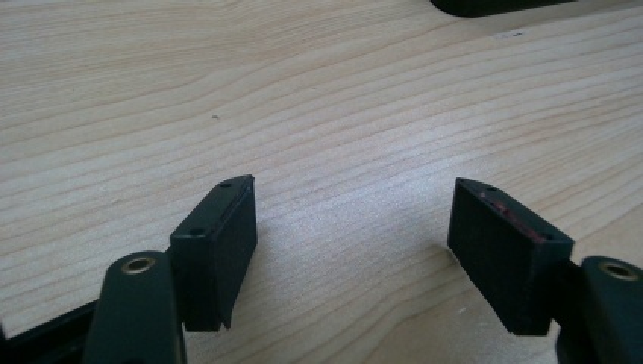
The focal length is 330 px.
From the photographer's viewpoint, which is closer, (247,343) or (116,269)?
(116,269)

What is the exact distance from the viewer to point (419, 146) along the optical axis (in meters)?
0.129

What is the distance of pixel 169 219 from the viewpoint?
10.9 cm

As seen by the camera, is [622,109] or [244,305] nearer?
[244,305]

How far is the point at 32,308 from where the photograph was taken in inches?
3.70

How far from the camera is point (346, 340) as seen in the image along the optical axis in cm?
9.4

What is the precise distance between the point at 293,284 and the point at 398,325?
3.3cm

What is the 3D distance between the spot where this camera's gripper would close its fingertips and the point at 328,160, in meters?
0.020

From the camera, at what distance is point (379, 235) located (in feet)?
0.360

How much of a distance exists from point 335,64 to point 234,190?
92 mm

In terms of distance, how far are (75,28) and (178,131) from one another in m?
0.085

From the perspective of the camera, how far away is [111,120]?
0.128 meters

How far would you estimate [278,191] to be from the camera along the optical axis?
0.381 feet

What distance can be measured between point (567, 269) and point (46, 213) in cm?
14.6

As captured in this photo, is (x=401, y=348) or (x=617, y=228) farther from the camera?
(x=617, y=228)

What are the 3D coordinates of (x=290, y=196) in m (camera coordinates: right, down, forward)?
(-0.010, 0.005, 0.116)

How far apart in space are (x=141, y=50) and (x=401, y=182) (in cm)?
12.9

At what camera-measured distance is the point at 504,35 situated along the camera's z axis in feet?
0.543

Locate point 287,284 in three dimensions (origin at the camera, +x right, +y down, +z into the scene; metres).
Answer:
(-0.010, 0.032, 0.101)

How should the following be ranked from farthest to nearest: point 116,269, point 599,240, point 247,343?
point 599,240
point 247,343
point 116,269

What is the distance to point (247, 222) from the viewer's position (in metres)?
0.084

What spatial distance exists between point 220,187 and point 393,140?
7.3cm

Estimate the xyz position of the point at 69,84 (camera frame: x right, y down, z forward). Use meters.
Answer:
(-0.105, -0.041, 0.137)

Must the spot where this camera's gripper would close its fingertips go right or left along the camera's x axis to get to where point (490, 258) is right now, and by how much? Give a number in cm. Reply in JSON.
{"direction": "right", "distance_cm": 2.9}

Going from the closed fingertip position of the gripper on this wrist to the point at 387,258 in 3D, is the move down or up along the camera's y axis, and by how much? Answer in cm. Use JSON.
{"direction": "down", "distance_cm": 1.8}

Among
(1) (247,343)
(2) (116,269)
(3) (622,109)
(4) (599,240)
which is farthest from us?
(3) (622,109)

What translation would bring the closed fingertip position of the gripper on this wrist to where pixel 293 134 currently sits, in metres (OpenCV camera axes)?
(-0.021, -0.025, 0.017)
